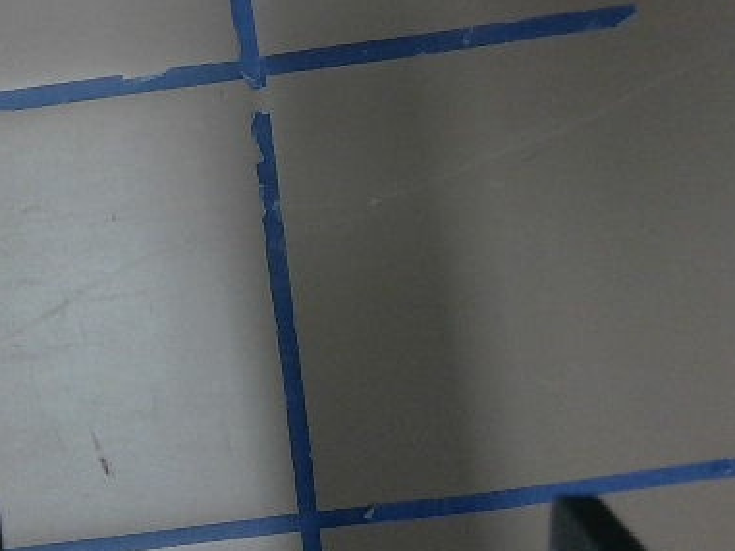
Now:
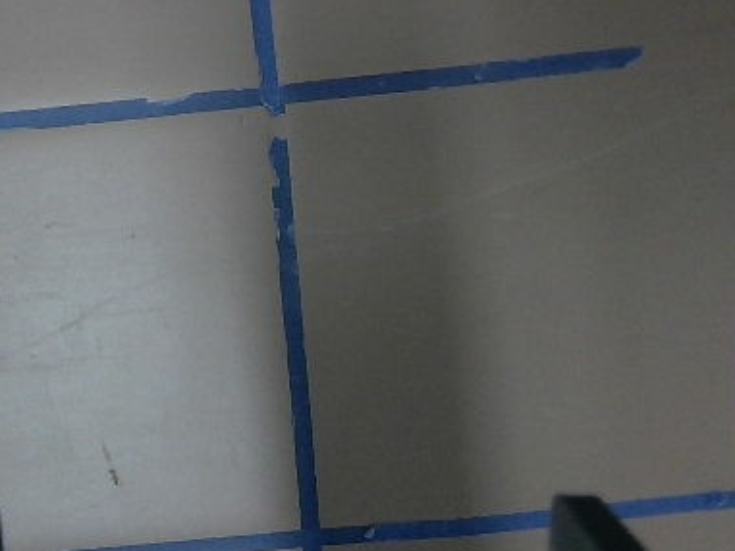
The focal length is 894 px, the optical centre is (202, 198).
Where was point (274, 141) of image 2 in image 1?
[257, 115]
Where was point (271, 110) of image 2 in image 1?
[252, 83]
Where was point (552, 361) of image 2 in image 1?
[551, 332]
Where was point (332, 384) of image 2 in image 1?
[325, 363]
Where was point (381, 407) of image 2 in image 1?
[376, 385]
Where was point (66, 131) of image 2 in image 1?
[41, 113]
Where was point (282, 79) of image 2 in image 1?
[262, 51]
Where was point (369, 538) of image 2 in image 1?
[368, 519]
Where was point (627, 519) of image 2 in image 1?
[632, 491]
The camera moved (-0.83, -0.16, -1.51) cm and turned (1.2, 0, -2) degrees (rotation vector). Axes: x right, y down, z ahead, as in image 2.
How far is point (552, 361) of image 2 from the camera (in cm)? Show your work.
In image 1: (551, 332)
Lens distortion: small
Without the rotation = (551, 332) rotated by (-1.2, 0, 2) degrees = (547, 363)
Disparity in x = 547 - 552 = -5 px, too small to triangulate
Depth by eye ≈ 46.6 cm
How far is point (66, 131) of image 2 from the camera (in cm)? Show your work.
In image 1: (41, 113)
Lens distortion: small
Without the rotation = (41, 113) rotated by (-1.2, 0, 2) degrees = (44, 126)
Disparity in x = 44 - 66 = -22 px
Pixels from centre = 44 - 202 = -158 px
Depth = (focal length · move right - pixels from centre · move ahead) / disparity = (894 · (-0.83) - (-158) · (-1.51)) / (-22) = (-742.02 - 238.58) / (-22) = -980.6 / (-22) = 44.6 cm
